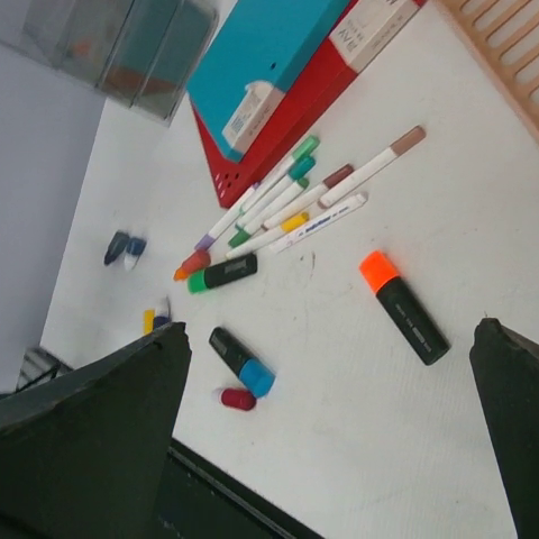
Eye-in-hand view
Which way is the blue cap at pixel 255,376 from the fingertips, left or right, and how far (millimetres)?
77 to the left
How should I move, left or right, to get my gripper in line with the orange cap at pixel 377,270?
right
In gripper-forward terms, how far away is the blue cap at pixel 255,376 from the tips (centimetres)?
14.5
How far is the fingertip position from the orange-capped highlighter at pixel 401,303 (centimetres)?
24.7
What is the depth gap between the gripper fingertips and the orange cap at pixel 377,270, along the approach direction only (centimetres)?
18.3
